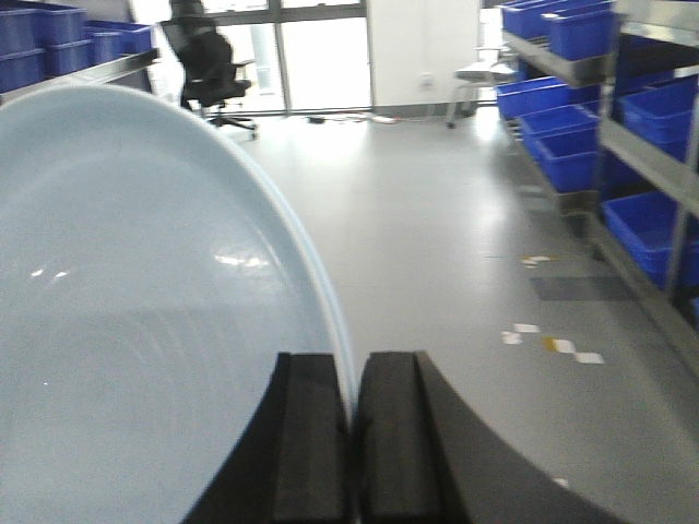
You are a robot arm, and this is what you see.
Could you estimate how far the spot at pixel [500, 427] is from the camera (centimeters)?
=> About 144.9 centimeters.
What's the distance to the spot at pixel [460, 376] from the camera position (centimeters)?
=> About 164.3 centimeters.
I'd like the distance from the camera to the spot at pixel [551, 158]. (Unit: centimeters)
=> About 229.4 centimeters.
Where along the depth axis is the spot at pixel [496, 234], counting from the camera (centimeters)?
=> About 253.0 centimeters.
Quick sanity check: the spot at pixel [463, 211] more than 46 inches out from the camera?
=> Yes.
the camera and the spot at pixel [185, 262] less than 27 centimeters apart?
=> Yes.
